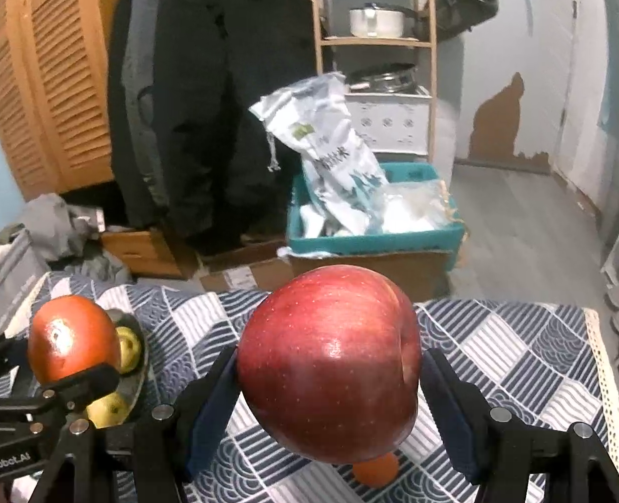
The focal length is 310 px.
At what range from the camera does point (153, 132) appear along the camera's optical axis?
586 mm

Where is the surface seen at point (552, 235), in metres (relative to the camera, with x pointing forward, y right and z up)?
(1.030, 1.044, 0.090)

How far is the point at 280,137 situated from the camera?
21.95 inches

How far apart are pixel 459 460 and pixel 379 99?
76.7cm

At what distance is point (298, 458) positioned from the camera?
28.3cm

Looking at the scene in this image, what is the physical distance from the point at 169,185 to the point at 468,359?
0.663 meters

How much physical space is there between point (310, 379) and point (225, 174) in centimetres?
70.5

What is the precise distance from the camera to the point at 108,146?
719 millimetres

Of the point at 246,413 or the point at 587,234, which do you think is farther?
the point at 587,234

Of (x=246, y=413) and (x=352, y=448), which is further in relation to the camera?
(x=246, y=413)

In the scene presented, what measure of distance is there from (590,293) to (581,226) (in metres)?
0.475

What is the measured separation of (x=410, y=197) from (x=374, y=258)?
14.4cm

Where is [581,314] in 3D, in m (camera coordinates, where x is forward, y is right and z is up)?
(0.316, 0.399, -0.086)

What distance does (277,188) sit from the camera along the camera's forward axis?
0.711 meters

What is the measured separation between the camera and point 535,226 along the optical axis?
108.6 cm

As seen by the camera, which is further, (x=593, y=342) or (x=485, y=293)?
(x=485, y=293)

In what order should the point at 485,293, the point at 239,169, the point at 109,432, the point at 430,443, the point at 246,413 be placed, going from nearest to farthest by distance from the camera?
the point at 109,432 → the point at 430,443 → the point at 246,413 → the point at 239,169 → the point at 485,293

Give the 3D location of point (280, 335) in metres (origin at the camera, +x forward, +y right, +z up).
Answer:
(0.084, -0.008, -0.023)

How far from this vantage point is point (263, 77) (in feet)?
1.910

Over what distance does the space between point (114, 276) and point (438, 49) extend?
1.375 m

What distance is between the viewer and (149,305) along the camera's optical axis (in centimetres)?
46.6

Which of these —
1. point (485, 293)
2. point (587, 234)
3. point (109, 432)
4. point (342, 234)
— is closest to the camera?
point (109, 432)

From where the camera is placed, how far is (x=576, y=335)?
306mm
